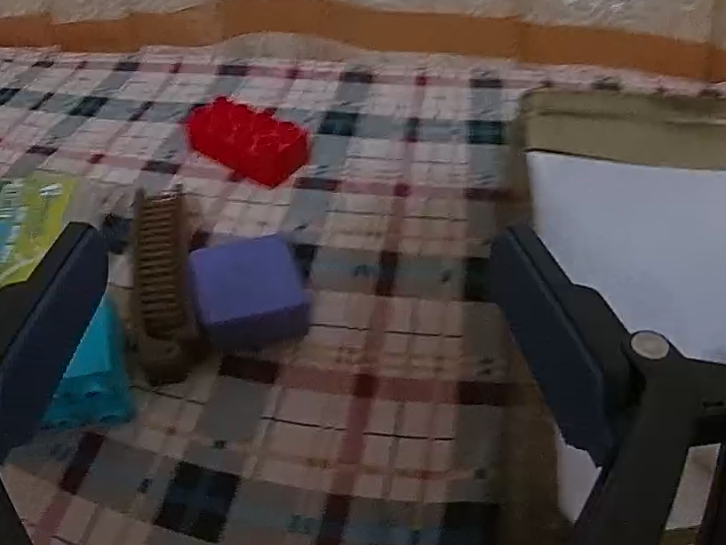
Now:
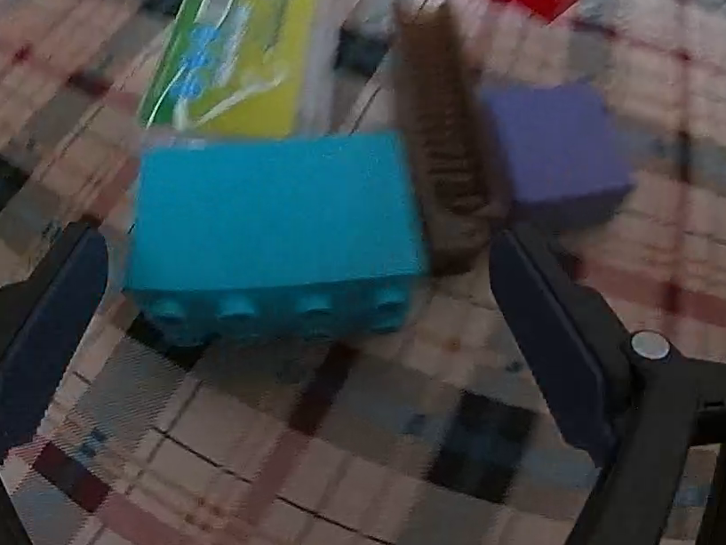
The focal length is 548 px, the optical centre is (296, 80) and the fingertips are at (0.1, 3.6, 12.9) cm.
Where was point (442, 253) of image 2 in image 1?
[152, 368]
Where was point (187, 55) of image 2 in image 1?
out of view
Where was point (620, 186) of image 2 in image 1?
[298, 304]
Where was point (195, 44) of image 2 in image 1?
out of view
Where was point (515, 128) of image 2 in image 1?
[205, 271]
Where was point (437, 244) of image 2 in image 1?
[145, 361]
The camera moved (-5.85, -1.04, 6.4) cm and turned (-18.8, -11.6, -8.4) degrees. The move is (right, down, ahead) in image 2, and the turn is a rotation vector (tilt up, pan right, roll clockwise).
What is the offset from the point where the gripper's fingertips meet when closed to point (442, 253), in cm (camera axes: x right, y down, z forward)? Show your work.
Match in image 1: (152, 368)
Lens distortion: too large to triangulate
Depth ≈ 12.8 cm
Right of the camera ≈ 3.6 cm
Down from the camera ≈ 4.3 cm
From the fingertips = (right, down, depth) - fingertips = (3.6, 4.3, 12.8) - (0.1, 3.6, 12.9) = (3.5, 0.7, -0.1) cm
Between the fingers? maybe
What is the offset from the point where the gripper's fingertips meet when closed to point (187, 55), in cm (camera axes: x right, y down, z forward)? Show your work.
Match in image 1: out of view, so can't triangulate
Depth ≈ 15.8 cm
Right of the camera = (x - centre x) × depth / focal length = (187 - 296) × 15.8 / 548 = -3.1 cm
Down from the camera = (y - centre y) × depth / focal length = (55 - 80) × 15.8 / 548 = -0.7 cm
From the fingertips = (right, down, depth) - fingertips = (-3.1, -0.7, 15.8) - (0.1, 3.6, 12.9) = (-3.2, -4.3, 2.9) cm
Between the fingers? no
